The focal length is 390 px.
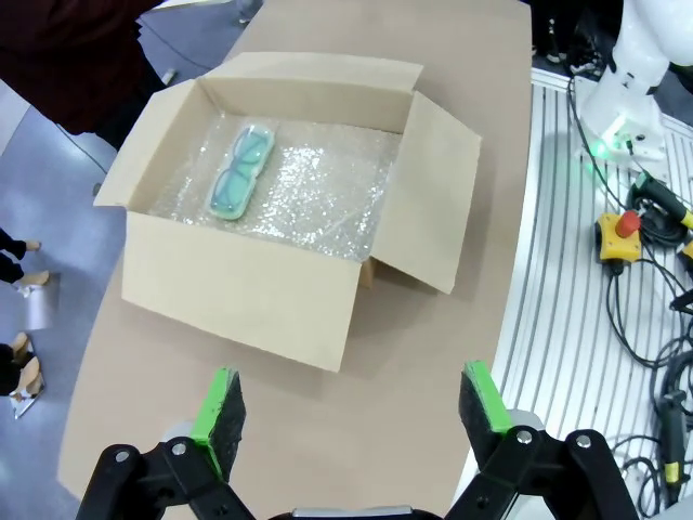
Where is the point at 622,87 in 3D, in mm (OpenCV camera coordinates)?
(524, -376, 571)

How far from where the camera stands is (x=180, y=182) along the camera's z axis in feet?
1.93

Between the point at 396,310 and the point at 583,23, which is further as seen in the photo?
the point at 583,23

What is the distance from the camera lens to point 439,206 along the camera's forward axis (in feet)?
1.52

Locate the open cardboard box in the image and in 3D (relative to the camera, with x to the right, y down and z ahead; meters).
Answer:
(237,293), at (-0.141, 0.017, 0.459)

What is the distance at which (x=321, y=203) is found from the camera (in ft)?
1.82

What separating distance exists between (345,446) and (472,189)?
14.69 inches

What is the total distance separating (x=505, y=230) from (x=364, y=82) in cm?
28.8

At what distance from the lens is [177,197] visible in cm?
58.0

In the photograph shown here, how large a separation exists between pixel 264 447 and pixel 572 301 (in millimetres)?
560

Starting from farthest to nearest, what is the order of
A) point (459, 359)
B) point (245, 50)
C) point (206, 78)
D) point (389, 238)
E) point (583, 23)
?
point (583, 23), point (245, 50), point (206, 78), point (459, 359), point (389, 238)

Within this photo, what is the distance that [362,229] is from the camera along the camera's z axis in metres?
0.53

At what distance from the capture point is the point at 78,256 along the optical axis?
5.312 feet

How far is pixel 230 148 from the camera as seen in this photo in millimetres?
607

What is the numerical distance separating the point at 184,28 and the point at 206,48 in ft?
1.25

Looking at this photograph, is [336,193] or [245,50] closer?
[336,193]

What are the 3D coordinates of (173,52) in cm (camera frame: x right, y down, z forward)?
(-111.6, -140.4, 195.9)

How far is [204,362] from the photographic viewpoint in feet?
1.69
